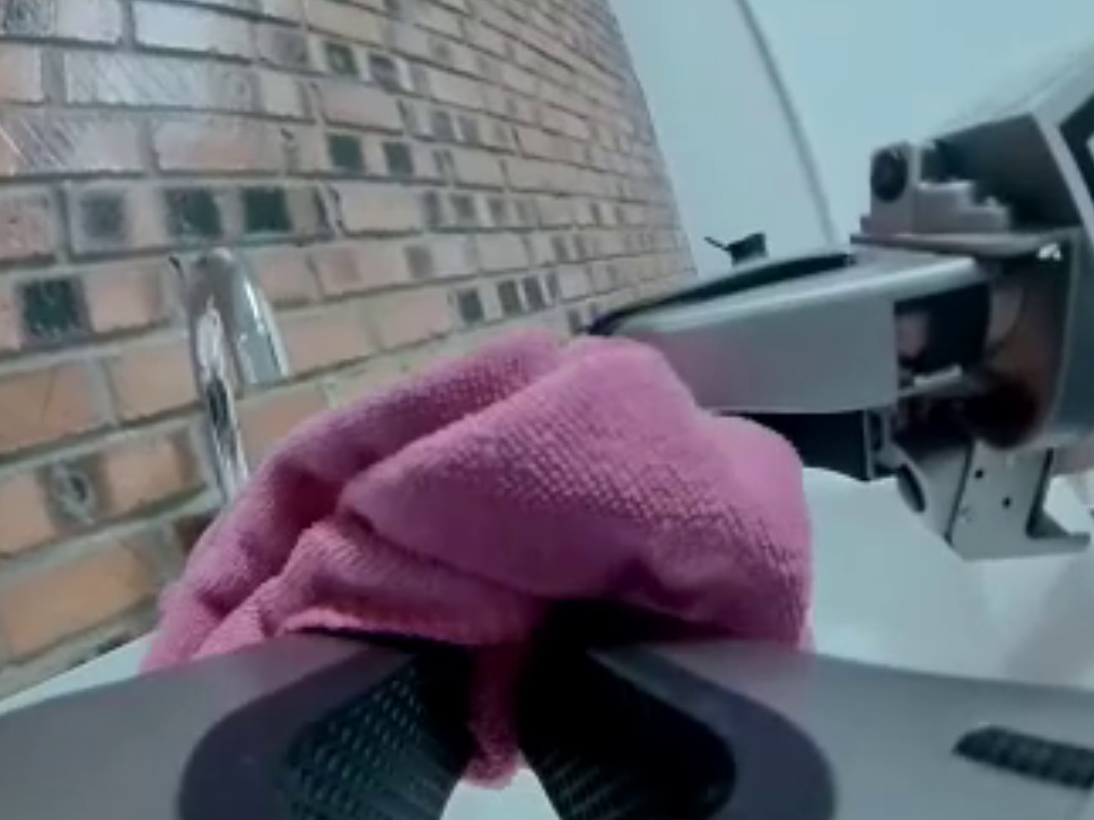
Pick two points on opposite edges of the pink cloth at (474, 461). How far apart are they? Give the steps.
Physical size ≈ 5.5 cm
Opposite edges: (470, 355), (481, 647)
Size in the image = sqrt((481 - 470)^2 + (647 - 355)^2) = 292 px
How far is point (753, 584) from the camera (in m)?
0.075
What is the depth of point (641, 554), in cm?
7.9
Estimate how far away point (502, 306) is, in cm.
67.3
